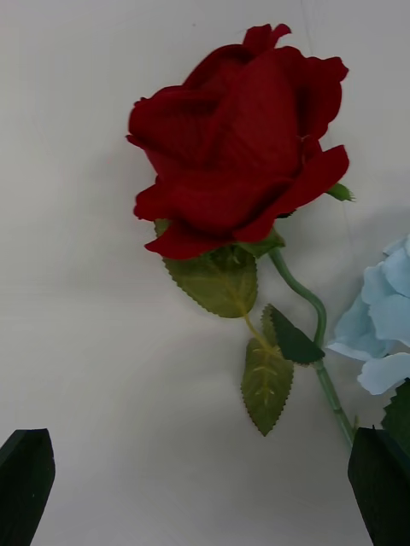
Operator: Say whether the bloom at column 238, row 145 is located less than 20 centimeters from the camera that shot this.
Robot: Yes.
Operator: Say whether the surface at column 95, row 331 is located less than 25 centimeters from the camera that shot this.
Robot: Yes.
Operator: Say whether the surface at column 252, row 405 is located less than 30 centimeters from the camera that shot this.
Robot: Yes.
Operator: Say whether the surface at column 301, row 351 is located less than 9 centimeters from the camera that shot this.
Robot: No.
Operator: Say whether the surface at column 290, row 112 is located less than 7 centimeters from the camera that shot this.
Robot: No.
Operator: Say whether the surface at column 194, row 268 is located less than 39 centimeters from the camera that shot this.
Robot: Yes.
